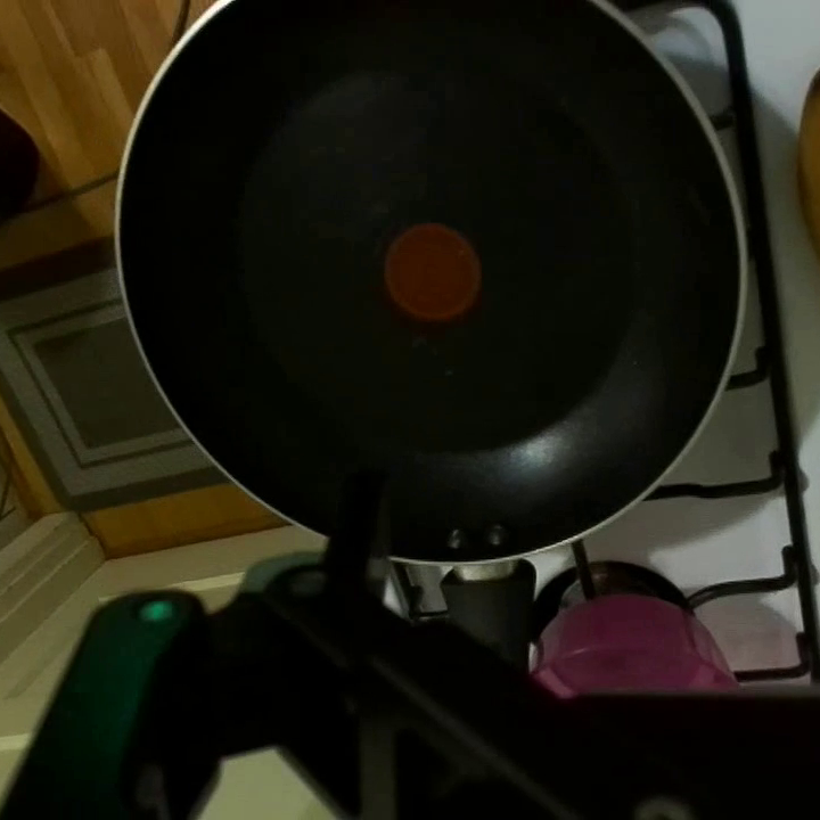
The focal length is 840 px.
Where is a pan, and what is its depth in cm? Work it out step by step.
Pixel: (432, 231)
Endpoints: (154, 80), (703, 419)
Apparent size = sqrt((703 - 154)^2 + (419 - 80)^2) = 645 px
Actual size ≈ 26.0 cm
Distance = focal length * actual size / apparent size = 840 * 26.0 / 645 = 33.9 cm
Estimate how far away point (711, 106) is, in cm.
36.4
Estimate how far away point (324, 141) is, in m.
0.369
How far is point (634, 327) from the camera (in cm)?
37.7
